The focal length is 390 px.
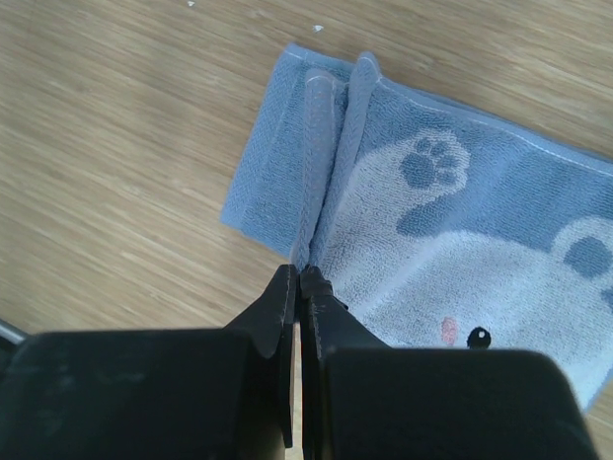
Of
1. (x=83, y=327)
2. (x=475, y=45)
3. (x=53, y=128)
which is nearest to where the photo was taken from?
(x=475, y=45)

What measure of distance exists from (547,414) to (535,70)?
0.221 m

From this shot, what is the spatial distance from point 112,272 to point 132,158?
93mm

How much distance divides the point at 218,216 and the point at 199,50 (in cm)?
10.6

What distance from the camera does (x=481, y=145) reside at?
0.690 feet

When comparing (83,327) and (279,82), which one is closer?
(279,82)

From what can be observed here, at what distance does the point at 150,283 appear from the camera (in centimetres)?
29.2

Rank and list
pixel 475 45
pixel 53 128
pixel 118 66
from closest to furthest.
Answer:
1. pixel 475 45
2. pixel 118 66
3. pixel 53 128

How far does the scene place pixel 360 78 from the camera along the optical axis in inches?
8.41

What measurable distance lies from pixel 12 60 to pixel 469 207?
0.325 meters

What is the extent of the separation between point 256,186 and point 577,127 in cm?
18.2

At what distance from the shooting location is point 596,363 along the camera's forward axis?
0.732 ft

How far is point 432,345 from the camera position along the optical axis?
23.7 centimetres

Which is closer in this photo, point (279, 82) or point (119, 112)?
point (279, 82)

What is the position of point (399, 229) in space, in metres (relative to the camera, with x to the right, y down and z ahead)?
(0.055, 0.000, 0.228)

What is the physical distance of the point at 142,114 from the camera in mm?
260

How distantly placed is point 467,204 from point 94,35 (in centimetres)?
26.1

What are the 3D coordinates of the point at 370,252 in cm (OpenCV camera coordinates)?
(3.9, 1.3, 23.3)

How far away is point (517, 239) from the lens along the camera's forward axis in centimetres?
21.7

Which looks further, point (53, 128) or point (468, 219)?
point (53, 128)

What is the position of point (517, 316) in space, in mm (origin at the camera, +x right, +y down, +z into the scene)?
(124, 51, 225)

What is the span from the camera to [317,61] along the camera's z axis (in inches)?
8.76

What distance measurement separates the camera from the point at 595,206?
206 millimetres
